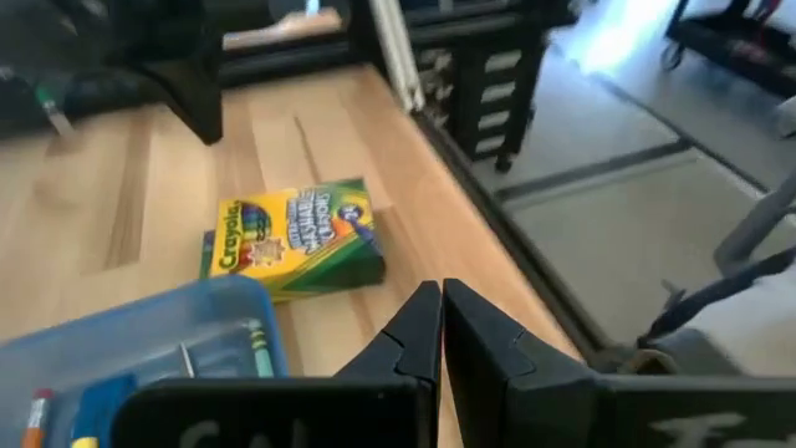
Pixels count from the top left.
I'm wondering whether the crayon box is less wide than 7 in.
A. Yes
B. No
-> A. Yes
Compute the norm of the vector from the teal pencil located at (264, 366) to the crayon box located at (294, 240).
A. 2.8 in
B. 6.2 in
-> A. 2.8 in
